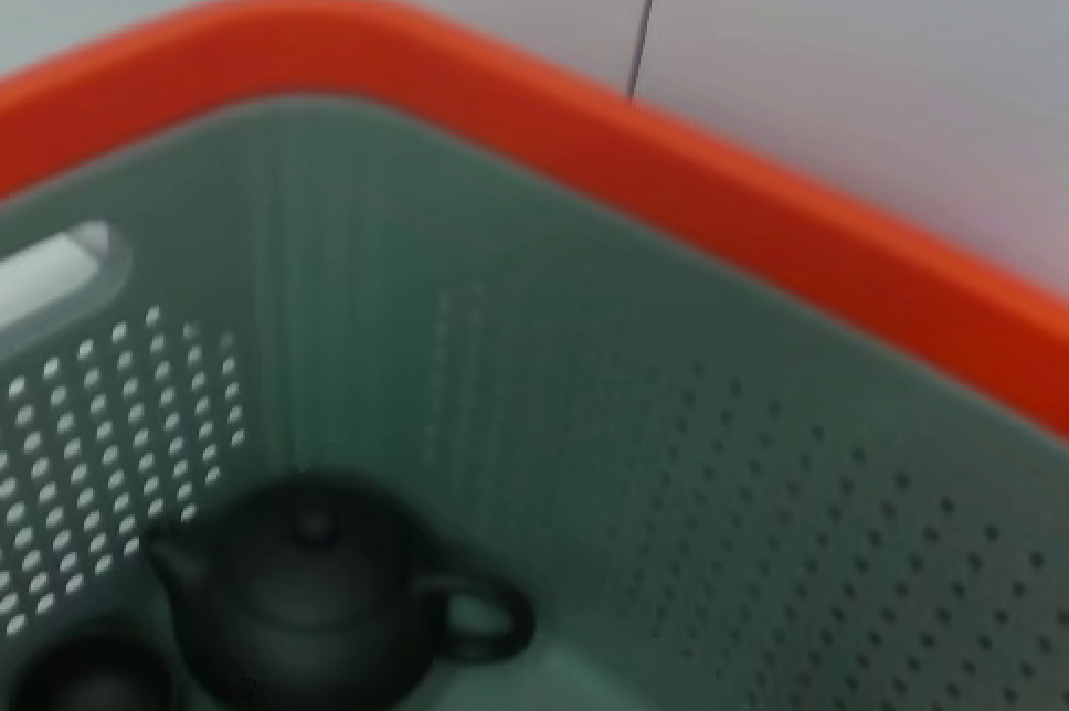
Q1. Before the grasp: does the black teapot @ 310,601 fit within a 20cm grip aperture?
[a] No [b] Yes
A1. b

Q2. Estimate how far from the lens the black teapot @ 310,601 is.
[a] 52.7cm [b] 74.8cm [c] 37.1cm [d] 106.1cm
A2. c

